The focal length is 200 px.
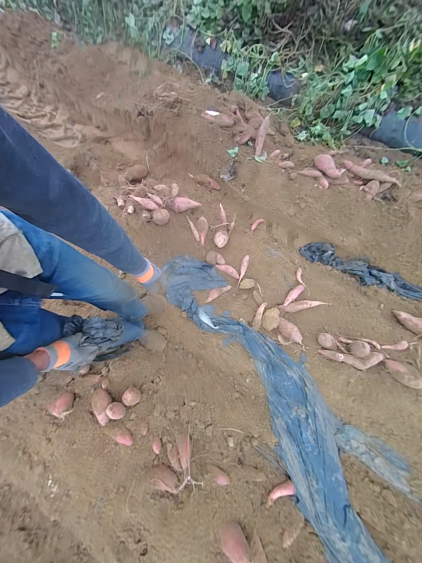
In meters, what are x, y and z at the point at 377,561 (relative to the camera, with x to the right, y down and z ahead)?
(0.803, 1.347, 0.956)

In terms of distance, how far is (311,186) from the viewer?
4.364ft

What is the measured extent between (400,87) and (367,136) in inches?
11.69

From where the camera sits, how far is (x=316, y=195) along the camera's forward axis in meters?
1.31

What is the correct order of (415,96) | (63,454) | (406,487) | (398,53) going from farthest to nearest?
1. (415,96)
2. (398,53)
3. (406,487)
4. (63,454)

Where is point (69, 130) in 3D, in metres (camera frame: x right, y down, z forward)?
(-1.187, -1.263, 1.664)

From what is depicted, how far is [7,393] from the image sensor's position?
0.39m

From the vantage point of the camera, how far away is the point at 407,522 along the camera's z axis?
3.340ft

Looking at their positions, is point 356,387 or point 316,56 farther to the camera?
point 316,56

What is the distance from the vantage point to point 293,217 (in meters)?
1.38

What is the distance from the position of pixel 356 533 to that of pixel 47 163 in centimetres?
177.3

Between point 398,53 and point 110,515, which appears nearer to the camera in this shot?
point 110,515

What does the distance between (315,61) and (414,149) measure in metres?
1.02

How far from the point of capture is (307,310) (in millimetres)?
1202

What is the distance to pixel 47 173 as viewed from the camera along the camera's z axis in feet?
0.85

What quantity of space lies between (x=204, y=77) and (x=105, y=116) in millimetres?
1055

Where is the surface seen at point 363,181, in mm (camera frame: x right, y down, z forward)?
(986, -645, 1287)

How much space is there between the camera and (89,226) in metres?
0.37

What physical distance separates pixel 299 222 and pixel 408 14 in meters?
1.45

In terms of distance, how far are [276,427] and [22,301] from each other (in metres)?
1.27

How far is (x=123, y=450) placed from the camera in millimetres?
968

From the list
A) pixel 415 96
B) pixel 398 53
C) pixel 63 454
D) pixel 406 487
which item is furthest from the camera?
pixel 415 96

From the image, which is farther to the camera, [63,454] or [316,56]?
[316,56]
